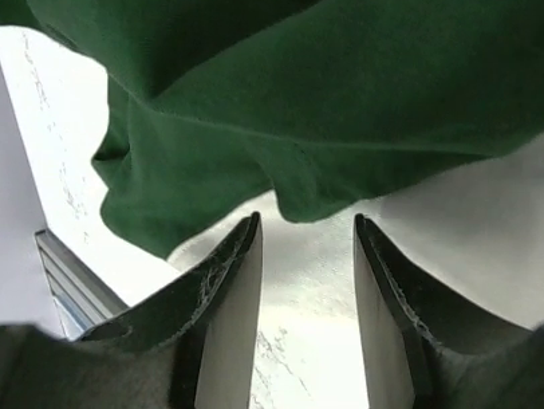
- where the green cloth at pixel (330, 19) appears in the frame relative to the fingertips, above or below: Above.
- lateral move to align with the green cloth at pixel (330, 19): 5 millimeters to the right.
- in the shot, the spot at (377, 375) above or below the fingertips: Below.
